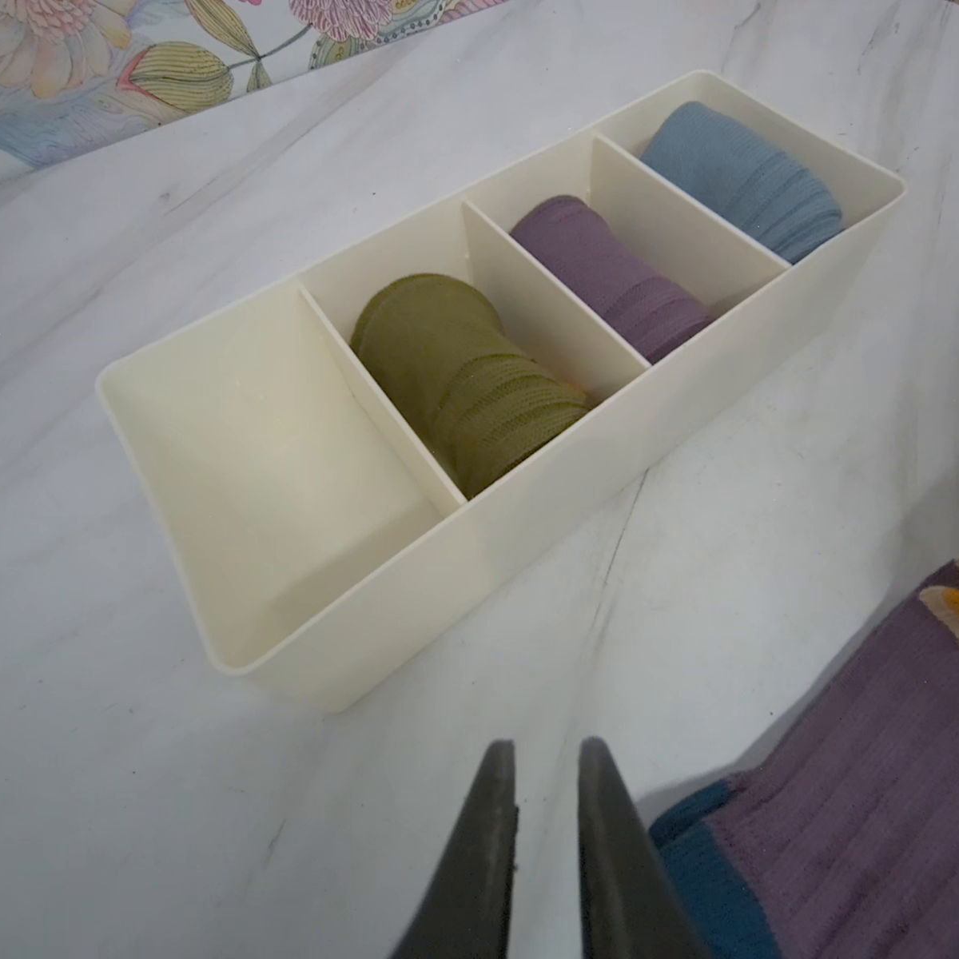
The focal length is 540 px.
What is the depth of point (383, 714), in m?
0.189
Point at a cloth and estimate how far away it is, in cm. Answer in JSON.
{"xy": [727, 168], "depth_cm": 23.0}
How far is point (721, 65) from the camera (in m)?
0.400
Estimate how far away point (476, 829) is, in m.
0.072
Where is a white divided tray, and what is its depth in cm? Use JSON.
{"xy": [333, 547], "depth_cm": 21.6}
